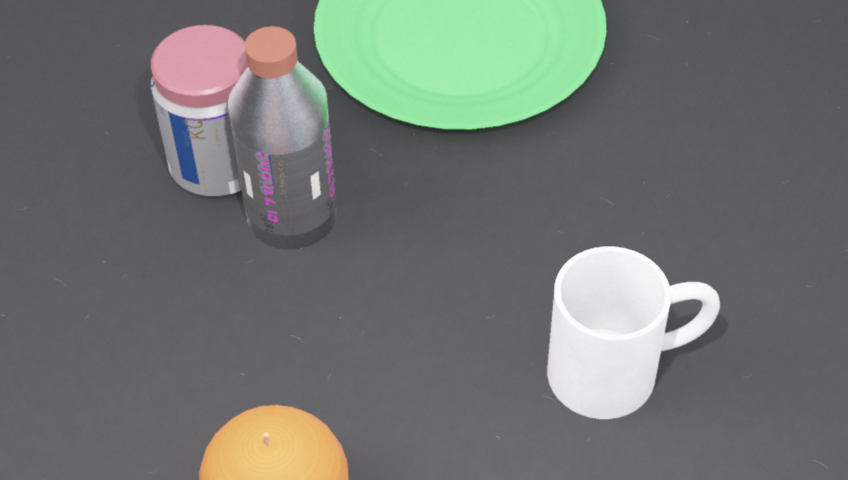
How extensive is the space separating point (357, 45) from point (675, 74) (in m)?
0.23

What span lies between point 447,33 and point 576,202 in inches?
7.10

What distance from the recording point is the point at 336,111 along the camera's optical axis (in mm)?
1068

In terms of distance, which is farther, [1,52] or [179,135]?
[1,52]

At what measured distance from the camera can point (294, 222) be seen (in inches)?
38.17

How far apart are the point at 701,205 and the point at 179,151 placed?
1.140 ft

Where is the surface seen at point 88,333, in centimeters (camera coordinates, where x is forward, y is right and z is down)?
(95.2, -21.1, 5.9)

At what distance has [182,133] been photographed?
3.175 ft

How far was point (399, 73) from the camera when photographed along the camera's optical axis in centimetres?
108.5

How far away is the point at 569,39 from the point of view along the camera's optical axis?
3.588ft

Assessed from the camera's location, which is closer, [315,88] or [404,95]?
[315,88]

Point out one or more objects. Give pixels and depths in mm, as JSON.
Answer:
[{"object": "bottle", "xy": [282, 144], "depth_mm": 911}, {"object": "mug", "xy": [615, 308], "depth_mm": 924}]

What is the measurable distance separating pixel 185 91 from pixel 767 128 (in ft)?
1.32

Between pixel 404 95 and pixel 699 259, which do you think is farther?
pixel 404 95

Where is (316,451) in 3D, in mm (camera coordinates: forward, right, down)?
(816, -58, 114)

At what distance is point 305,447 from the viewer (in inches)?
32.06

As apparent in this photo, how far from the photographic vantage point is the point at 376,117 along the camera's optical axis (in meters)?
1.06

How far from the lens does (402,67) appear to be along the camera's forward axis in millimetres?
1088
